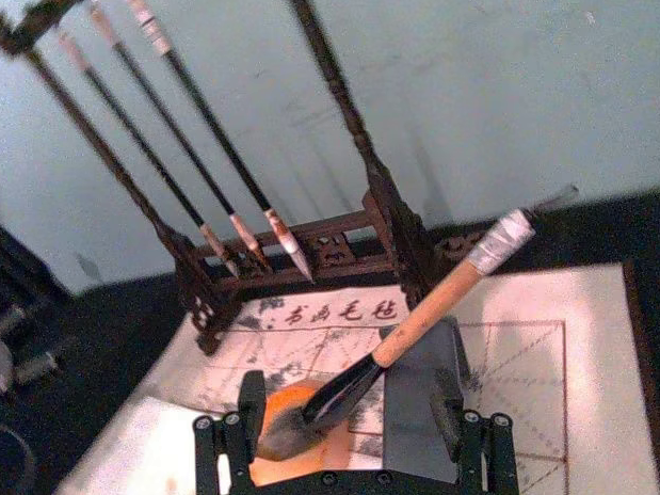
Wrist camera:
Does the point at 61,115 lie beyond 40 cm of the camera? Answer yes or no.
Yes.

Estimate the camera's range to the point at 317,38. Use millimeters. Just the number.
256

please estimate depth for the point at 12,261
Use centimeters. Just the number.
88.7

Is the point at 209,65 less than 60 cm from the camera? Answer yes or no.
Yes.

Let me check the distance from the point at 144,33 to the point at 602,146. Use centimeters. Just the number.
46.2

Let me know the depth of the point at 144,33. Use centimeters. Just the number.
44.5

